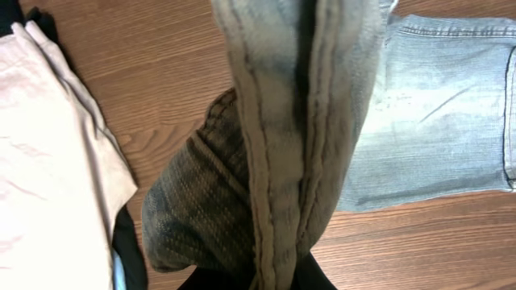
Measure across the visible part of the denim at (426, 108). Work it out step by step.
True span ≈ 22.6 cm
Opposite edges: (426, 18), (426, 198)
Span in the image = 198 − 18 = 180 px
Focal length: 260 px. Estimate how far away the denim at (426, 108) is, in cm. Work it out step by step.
Depth = focal length × true span / span in the image = 260 × 22.6 / 180 = 32.6 cm
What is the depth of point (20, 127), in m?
0.35
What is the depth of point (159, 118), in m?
0.36
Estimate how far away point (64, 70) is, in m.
0.34
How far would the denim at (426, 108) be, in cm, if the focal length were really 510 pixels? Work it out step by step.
Depth = focal length × true span / span in the image = 510 × 22.6 / 180 = 64.0 cm
